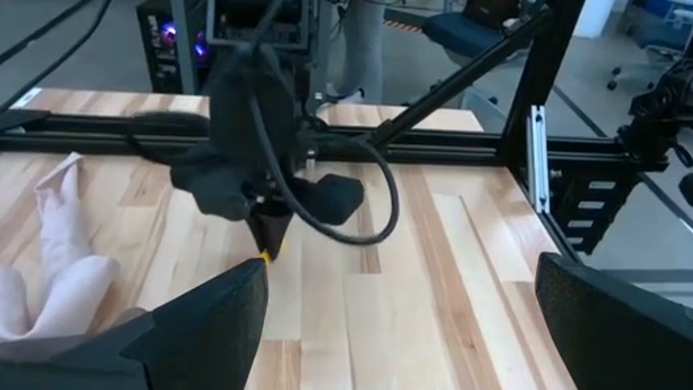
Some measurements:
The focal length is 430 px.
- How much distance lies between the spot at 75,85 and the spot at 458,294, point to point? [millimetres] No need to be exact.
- 2690 mm
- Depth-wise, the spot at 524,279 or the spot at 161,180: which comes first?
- The spot at 524,279
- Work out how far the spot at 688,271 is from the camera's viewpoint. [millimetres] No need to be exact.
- 1759 mm
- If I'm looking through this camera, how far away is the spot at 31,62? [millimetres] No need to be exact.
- 2631 mm
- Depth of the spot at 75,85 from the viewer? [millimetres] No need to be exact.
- 2453 mm
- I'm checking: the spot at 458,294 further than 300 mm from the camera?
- Yes
